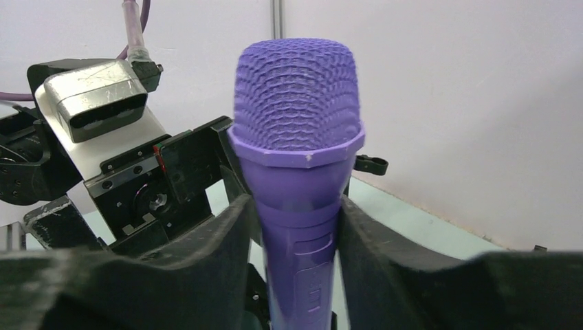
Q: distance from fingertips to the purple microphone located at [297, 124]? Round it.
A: The gap is 7 cm.
